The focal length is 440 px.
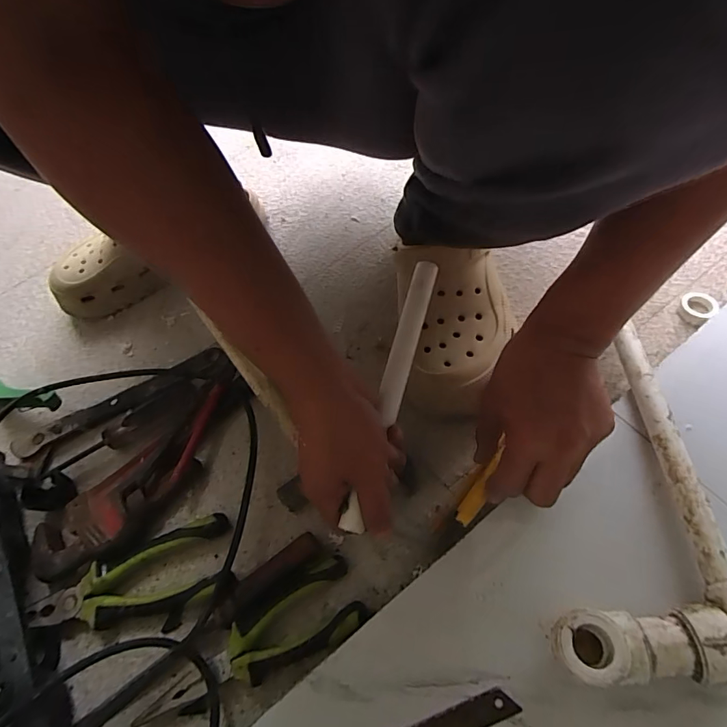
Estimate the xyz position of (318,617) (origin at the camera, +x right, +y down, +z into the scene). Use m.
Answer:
(-0.037, 0.210, 0.362)

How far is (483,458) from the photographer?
37.4 cm

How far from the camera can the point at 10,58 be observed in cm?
21.8

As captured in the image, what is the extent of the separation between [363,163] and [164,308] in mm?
344

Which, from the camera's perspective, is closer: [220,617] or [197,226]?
[197,226]

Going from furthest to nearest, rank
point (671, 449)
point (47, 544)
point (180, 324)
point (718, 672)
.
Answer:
point (180, 324) > point (47, 544) > point (671, 449) > point (718, 672)

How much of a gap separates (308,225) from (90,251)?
276 mm

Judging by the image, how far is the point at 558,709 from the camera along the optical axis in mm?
287

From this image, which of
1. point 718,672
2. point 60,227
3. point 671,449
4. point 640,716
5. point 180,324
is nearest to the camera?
point 718,672

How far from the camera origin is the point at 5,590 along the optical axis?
0.35 metres

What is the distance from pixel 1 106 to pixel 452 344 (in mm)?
348

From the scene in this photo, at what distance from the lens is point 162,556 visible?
1.285 ft

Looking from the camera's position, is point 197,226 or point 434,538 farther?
point 434,538

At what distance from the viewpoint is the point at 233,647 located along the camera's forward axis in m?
0.34

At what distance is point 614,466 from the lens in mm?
357

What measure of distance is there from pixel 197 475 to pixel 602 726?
374 mm

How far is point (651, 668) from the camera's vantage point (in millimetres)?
263

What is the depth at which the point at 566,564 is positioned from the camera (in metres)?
0.33

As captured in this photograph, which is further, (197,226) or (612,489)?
(612,489)

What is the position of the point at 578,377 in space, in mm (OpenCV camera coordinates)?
(148, 10, 302)

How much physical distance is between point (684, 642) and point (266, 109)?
0.46 metres

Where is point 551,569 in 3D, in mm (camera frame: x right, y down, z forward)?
(143, 157, 332)

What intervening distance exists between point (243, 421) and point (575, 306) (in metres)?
0.33
